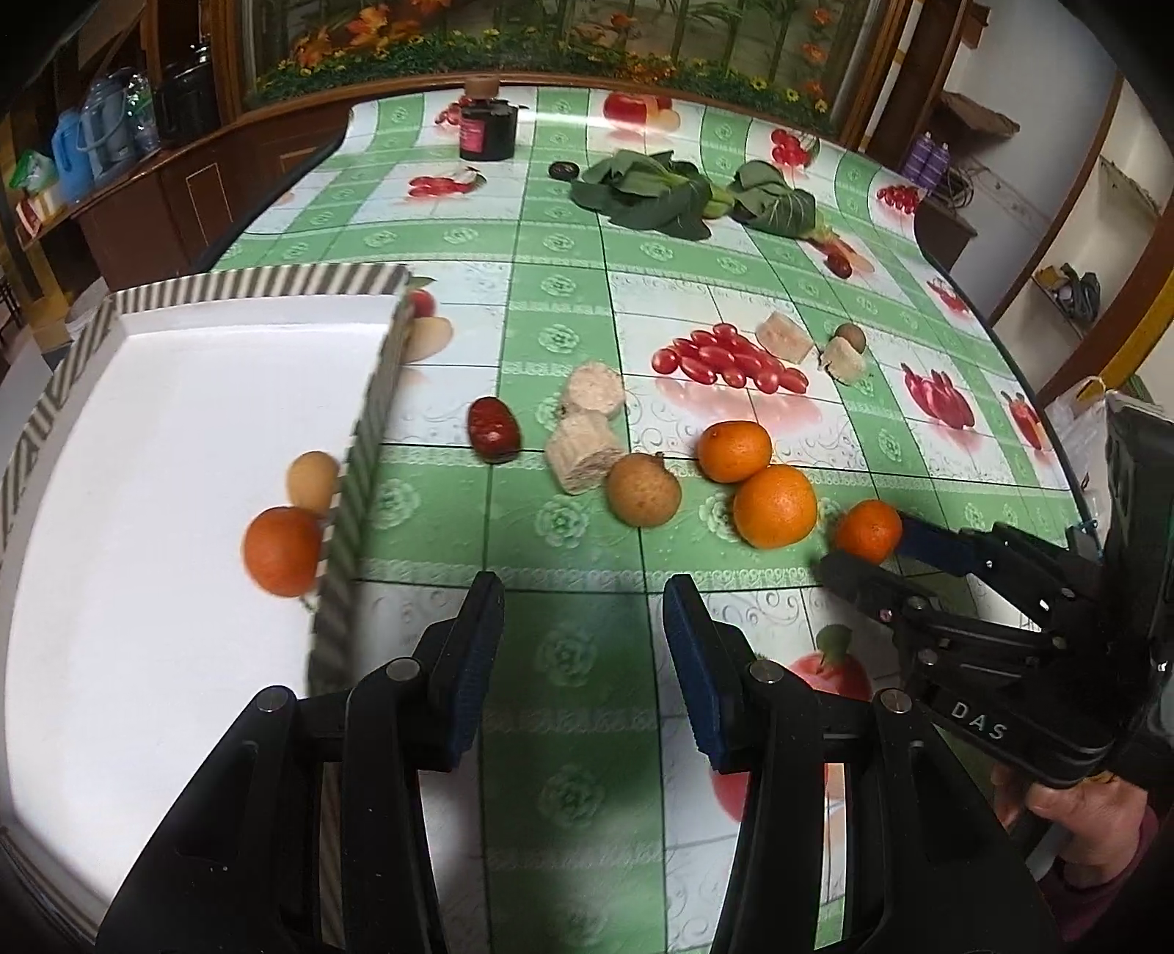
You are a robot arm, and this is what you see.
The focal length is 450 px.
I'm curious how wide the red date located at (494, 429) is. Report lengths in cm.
~2.0 cm.
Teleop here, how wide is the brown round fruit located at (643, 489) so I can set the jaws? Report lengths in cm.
~2.6 cm.
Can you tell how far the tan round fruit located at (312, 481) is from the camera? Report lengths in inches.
~5.5 in.
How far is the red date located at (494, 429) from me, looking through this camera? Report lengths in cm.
~17.0 cm.
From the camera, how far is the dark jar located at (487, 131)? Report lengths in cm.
~32.8 cm.
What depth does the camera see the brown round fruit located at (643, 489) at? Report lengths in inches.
~6.2 in.
